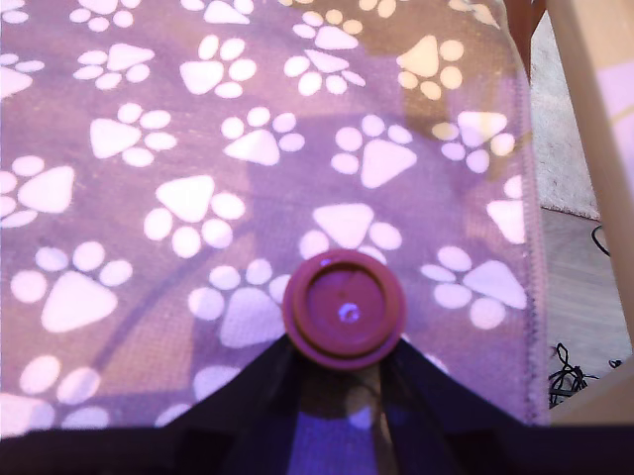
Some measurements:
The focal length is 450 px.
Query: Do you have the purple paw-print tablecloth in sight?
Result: yes
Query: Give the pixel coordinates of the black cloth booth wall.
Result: not in frame
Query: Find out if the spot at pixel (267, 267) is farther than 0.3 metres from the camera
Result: no
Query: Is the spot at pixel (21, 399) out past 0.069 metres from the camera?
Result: yes
